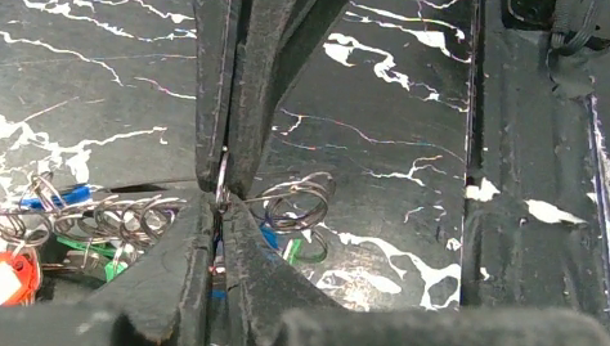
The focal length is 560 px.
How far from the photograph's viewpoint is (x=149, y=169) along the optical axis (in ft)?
0.883

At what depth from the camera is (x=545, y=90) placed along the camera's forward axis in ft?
1.146

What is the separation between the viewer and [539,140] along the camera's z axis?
329mm

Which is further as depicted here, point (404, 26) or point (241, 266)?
point (404, 26)

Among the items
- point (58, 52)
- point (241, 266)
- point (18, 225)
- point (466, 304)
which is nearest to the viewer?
point (241, 266)

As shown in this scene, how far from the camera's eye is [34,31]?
0.975 ft

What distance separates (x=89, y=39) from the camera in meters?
0.302

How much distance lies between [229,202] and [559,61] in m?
0.295

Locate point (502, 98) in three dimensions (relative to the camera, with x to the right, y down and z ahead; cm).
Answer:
(11.4, -4.4, 34.1)

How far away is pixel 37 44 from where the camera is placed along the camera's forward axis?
29.3 centimetres

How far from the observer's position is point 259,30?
5.03 inches

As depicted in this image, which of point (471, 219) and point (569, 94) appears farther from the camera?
point (569, 94)

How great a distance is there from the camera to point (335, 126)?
0.997ft

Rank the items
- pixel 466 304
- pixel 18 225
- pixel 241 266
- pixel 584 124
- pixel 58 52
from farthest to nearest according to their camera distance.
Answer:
pixel 584 124
pixel 58 52
pixel 466 304
pixel 18 225
pixel 241 266

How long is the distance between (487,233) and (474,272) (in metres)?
0.023

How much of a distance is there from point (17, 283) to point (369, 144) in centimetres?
18.5

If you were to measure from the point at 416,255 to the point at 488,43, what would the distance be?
6.30 inches

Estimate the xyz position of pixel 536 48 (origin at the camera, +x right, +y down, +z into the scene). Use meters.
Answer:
(0.143, -0.079, 0.367)

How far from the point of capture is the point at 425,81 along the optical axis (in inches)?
13.10

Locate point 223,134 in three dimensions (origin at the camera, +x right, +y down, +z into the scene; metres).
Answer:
(-0.021, -0.010, 0.137)

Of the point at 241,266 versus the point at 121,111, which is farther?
the point at 121,111

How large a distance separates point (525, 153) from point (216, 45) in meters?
0.240

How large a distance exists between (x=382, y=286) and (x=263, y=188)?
72mm
